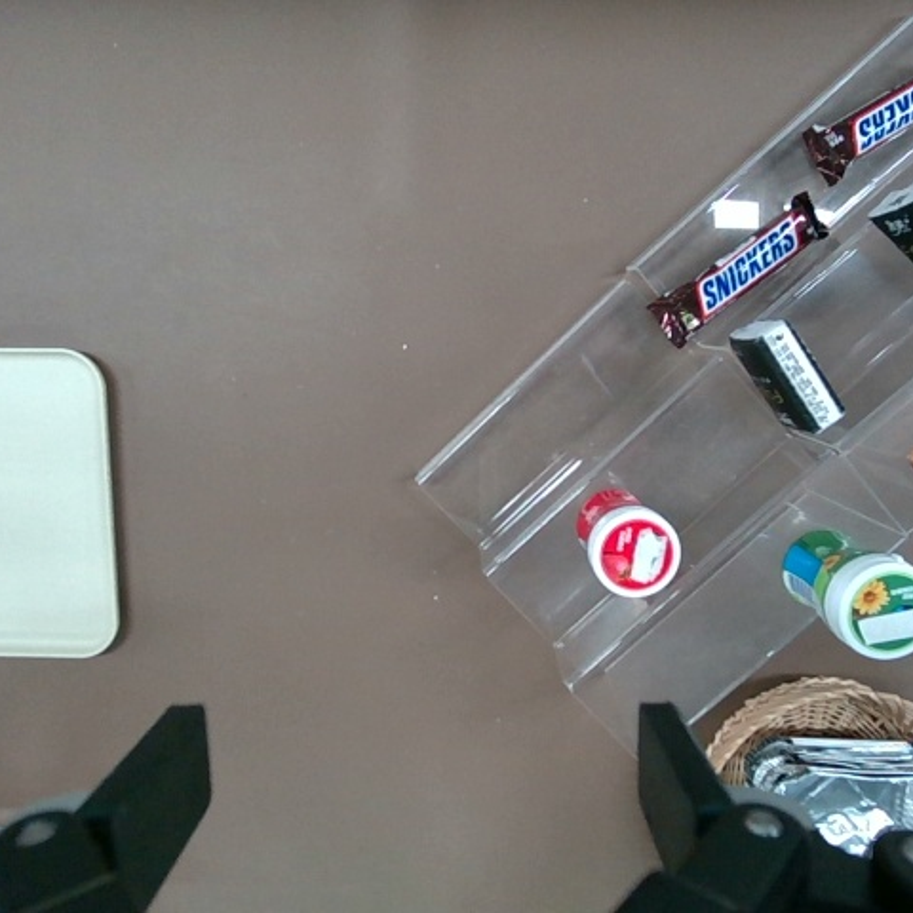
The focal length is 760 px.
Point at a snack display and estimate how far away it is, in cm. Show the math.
Location: (769, 381)
Edges: (753, 323), (822, 431)
Apparent size = √((822 - 753)² + (431 - 323)²) = 128 px
Physical size ≈ 7.7 cm
Distance from the camera = focal length · physical size / apparent size = 760 · 7.7 / 128 = 45.7 cm
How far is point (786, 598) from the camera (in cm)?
52.9
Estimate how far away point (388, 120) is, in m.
0.576
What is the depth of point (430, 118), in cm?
57.5
